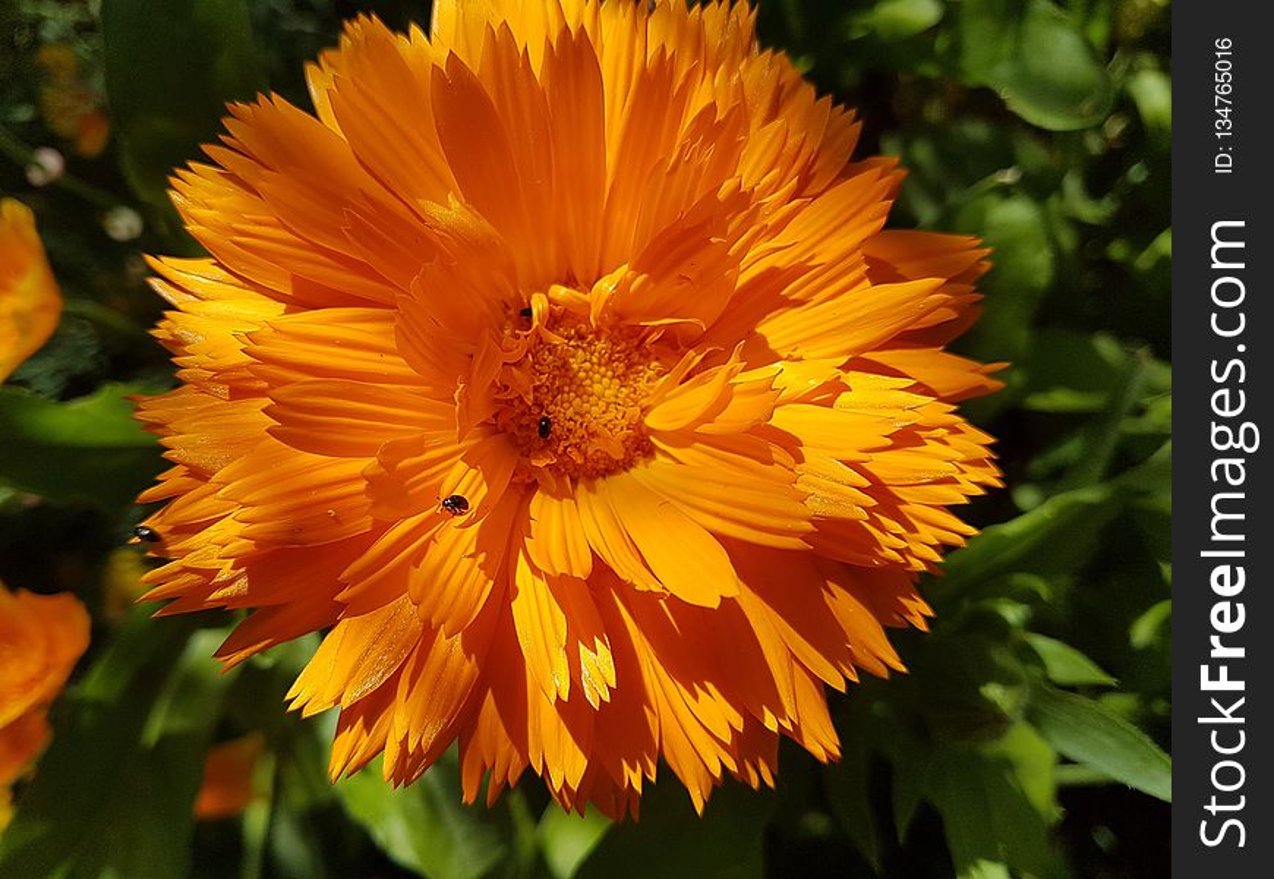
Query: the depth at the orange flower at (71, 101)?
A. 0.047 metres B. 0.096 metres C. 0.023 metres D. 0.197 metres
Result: D.
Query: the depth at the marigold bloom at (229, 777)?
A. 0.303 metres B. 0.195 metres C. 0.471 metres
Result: B.
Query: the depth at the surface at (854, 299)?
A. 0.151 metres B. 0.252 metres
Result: A.
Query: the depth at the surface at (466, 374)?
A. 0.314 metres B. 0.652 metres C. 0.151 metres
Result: C.
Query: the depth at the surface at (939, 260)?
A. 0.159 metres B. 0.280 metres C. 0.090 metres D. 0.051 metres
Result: A.
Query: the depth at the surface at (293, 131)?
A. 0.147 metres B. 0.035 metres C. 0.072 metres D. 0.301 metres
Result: A.
